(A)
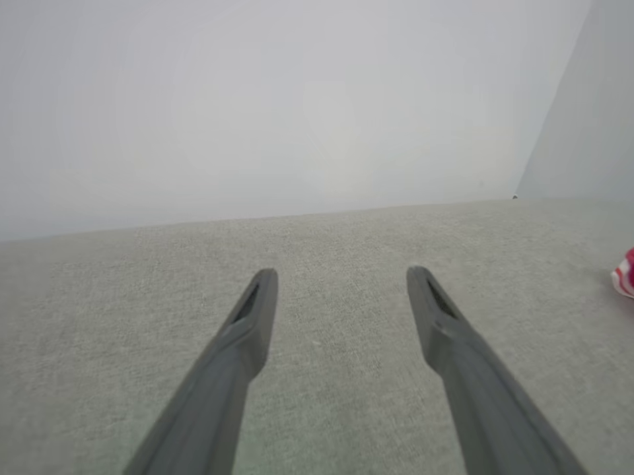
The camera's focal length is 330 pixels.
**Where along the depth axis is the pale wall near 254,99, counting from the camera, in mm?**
422

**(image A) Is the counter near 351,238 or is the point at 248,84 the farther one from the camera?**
point at 248,84

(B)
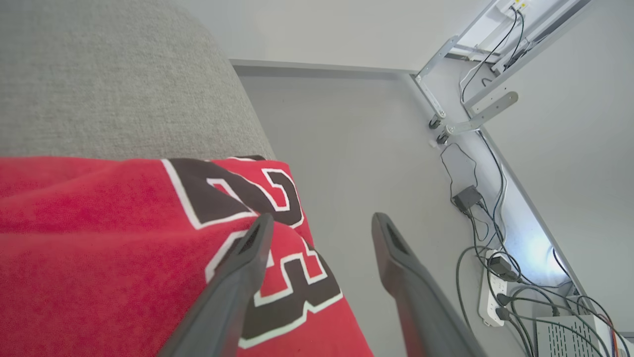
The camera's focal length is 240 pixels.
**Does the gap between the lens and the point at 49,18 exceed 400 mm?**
no

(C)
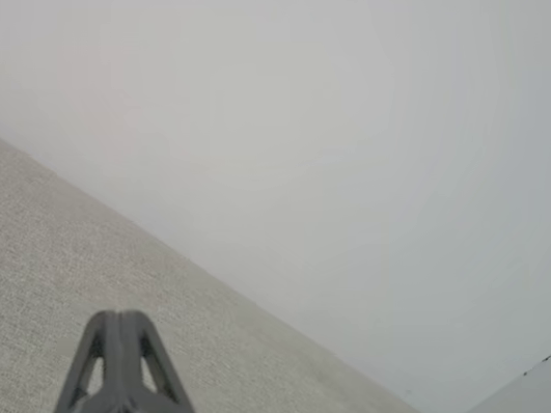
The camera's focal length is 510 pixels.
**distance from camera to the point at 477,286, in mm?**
804

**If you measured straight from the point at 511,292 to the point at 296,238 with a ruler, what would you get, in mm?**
315

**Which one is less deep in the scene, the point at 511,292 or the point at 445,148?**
point at 445,148

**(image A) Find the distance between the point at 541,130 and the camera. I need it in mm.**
606

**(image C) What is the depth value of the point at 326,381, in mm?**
469

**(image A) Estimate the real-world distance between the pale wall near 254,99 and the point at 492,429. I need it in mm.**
436

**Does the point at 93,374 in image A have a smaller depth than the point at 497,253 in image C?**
yes

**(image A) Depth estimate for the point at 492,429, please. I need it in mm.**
60

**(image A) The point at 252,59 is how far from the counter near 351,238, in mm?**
264

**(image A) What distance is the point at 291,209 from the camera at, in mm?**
525

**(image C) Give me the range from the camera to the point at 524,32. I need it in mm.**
647

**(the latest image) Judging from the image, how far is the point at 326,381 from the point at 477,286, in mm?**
406

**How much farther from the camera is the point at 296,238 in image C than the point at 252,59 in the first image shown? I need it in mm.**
332

